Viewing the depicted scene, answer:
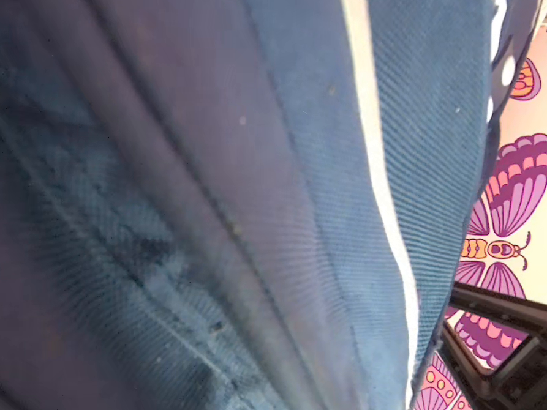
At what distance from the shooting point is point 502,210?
0.733 metres

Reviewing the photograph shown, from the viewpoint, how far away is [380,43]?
0.261ft

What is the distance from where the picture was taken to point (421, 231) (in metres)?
0.116

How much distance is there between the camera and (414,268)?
116 millimetres

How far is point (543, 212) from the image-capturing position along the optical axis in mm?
710

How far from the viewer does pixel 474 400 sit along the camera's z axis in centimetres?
24.5
